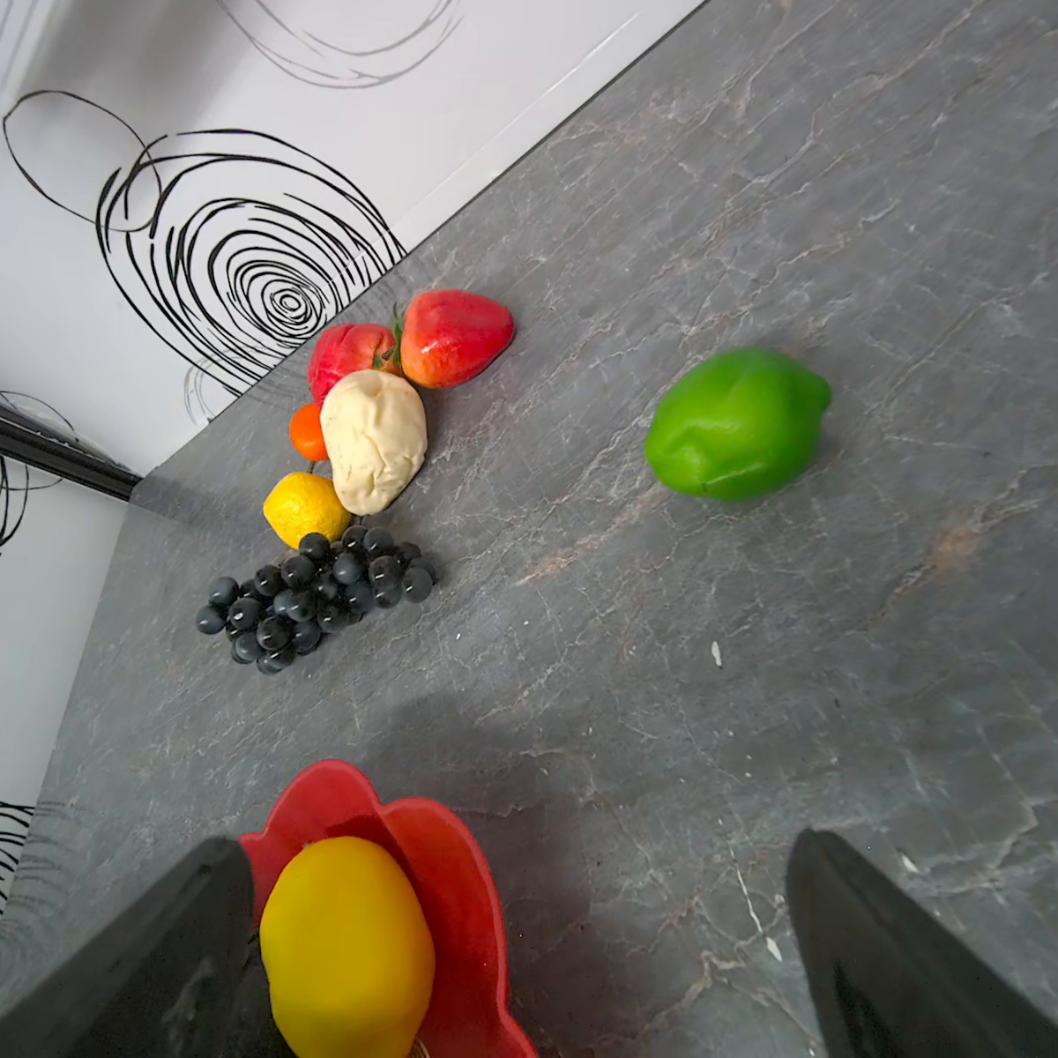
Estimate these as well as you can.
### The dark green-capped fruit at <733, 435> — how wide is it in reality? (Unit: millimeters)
58 mm

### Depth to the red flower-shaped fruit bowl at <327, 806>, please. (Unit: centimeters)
27.8 cm

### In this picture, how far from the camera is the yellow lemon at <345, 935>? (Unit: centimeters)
22.7 cm

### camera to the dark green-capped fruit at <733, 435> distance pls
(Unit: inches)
8.3 in

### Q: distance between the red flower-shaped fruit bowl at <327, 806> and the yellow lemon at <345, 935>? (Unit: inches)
2.4 in

